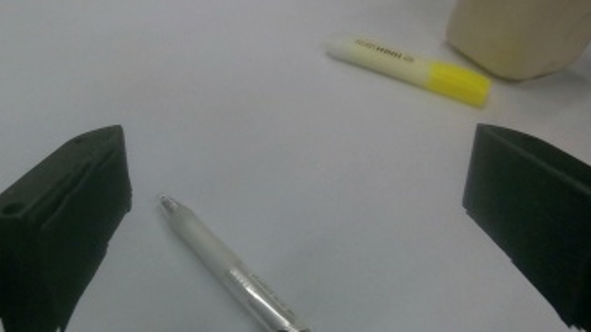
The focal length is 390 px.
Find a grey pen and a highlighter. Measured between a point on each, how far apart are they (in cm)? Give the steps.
Grey pen: pixel (243, 284), depth ≈ 16.3 cm
Highlighter: pixel (443, 77), depth ≈ 27.3 cm
Difference across the image ≈ 16.9 cm
Depth difference = 27.3 - 16.3 = 11.0 cm
Total distance = √(difference across the image² + depth difference²) = √(16.9² + 11.0²) = 20.2 cm
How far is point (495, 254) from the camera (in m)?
0.184
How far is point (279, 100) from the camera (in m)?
0.264
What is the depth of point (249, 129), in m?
0.241
